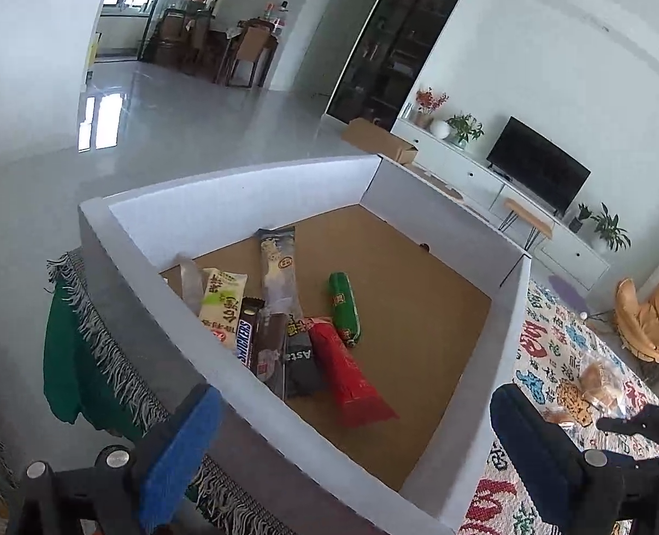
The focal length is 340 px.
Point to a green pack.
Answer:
(345, 307)

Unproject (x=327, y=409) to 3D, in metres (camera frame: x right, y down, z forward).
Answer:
(-0.003, 0.116, 0.259)

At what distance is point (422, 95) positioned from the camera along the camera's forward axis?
2846 mm

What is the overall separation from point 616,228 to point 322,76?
12.603 feet

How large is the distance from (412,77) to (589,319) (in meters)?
2.584

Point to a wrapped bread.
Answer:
(601, 381)

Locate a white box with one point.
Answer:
(481, 408)

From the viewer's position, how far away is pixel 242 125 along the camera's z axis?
8.022 feet

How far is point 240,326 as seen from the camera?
27.4cm

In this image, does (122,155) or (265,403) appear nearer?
(265,403)

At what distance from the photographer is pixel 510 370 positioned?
0.224 metres

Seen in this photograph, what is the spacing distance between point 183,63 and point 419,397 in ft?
15.573

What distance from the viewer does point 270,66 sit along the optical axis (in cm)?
372.3

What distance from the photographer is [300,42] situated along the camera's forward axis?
11.928ft

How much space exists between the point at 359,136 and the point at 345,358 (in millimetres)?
2935

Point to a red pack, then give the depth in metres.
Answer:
[350,370], 0.254 metres

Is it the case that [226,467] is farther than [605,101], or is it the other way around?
[605,101]

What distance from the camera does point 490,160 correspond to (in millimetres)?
2705

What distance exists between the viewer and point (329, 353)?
0.268 meters

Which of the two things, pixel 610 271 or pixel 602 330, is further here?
pixel 610 271

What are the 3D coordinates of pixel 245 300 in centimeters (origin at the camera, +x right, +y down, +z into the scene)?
(-7.7, 2.9, 29.9)
